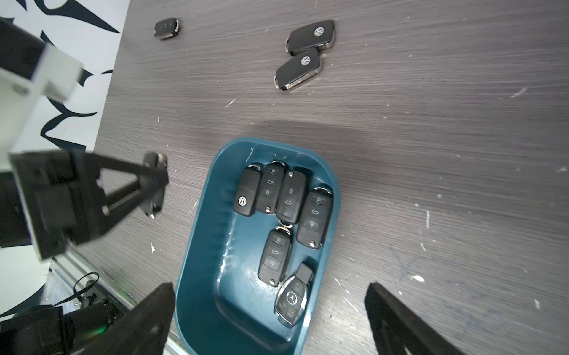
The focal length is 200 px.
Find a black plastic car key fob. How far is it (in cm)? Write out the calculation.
Pixel: (246, 194)
Opposite edges: (242, 214), (252, 164)
Span in the image = √((252 - 242)² + (214 - 164)²) = 51 px
Physical span ≈ 6.7 cm
Depth = focal length × physical span / span in the image = 200 × 6.7 / 51 = 26.3 cm
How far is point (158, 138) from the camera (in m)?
0.429
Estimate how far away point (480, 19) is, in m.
0.208
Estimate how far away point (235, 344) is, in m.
0.250
